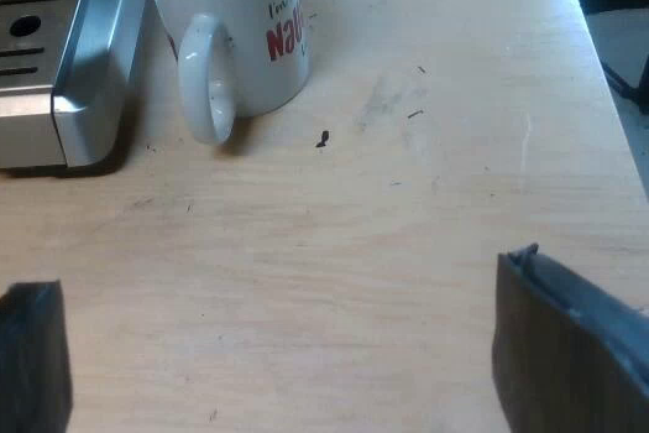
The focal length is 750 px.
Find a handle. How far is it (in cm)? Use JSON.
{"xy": [205, 74], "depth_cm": 38.4}
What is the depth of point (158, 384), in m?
0.358
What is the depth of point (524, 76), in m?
0.451
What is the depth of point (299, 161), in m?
0.433
